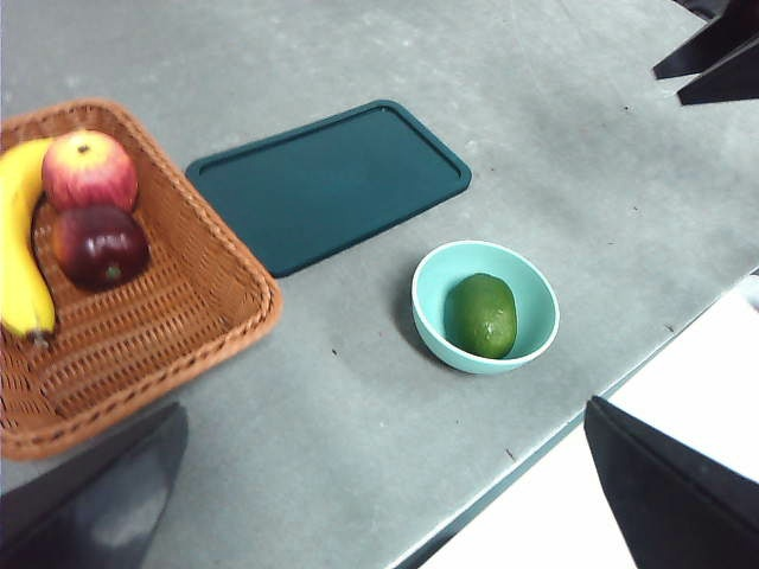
(1) For alignment with the avocado at 480,315, what lateral step should the arm take?
Solution: Looks like 74 mm right.
(2) Distance of the glossy teal bowl at 435,274 from the gripper fingertips?
Solution: 347 mm in a straight line.
(3) How far back from the lens is the avocado at 480,315?
Solution: About 436 mm.
